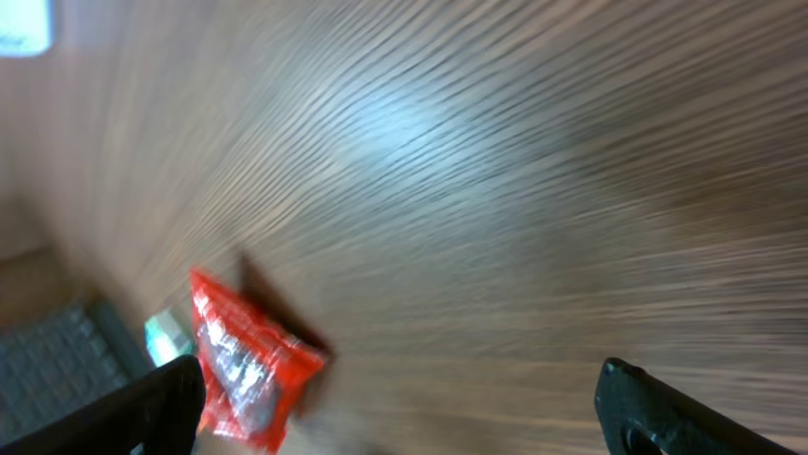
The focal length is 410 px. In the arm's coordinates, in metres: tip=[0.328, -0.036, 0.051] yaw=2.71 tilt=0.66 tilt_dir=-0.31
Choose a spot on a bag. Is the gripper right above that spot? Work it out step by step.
Bag: at (259, 364)
Spot straight below the gripper: (514, 260)
Error right in the picture ≈ -0.139 m
Error up in the picture ≈ -0.120 m
Picture right, in the arm's axes = (cos(yaw), sin(yaw)) = (cos(2.71), sin(2.71)) = (-0.908, 0.418)
Picture up, in the arm's axes = (-sin(yaw), cos(yaw)) = (-0.418, -0.908)
Move = error right × picture right + error up × picture up = -0.139 × (-0.908, 0.418) + (-0.120) × (-0.418, -0.908) = (0.176, 0.051) m
Target = tip + move = (0.328, -0.036) + (0.176, 0.051) = (0.504, 0.015) m
Length of the move = √(0.176² + 0.051²) = 0.183 m
Lined up (within 0.02 m)? 0.183 ≥ 0.02, so no
